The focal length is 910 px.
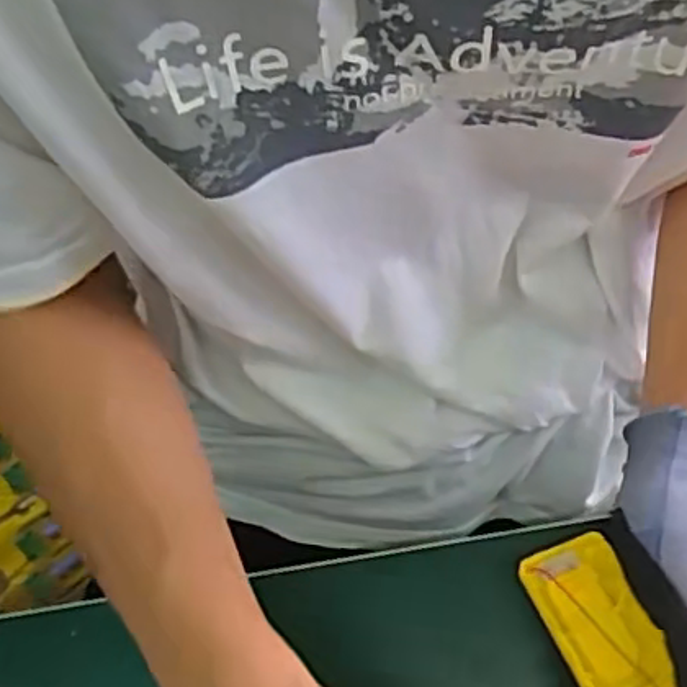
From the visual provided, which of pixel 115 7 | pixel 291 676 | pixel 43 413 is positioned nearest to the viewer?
pixel 115 7

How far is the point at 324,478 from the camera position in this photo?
56.1 cm

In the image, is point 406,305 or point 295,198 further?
point 406,305

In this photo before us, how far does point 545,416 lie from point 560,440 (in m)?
0.057

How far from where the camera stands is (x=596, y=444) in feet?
1.763

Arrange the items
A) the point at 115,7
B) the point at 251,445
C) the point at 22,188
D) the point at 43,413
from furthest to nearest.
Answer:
the point at 251,445 → the point at 43,413 → the point at 22,188 → the point at 115,7

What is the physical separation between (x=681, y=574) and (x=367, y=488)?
0.250 meters

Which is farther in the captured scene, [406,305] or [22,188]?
[406,305]

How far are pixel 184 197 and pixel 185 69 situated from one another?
0.069 meters

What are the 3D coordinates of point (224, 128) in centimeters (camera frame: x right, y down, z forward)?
(-3.8, -7.2, 33.6)

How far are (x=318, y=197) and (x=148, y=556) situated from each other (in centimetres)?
15.7

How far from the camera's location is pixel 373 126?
359mm

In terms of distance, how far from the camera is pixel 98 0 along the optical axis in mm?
287

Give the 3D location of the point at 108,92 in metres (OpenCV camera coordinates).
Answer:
(-0.071, -0.076, 0.313)

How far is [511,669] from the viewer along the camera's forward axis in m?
0.415

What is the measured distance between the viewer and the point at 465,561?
43.6cm

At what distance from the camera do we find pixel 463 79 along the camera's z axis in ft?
1.115

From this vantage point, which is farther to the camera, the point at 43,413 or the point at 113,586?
the point at 43,413

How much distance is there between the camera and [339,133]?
0.357 m

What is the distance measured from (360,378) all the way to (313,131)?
159 millimetres

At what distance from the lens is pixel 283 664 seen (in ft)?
1.091

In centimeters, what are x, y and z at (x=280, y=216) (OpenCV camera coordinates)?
(-2.3, -4.8, 37.8)

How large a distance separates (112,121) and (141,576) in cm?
16.6
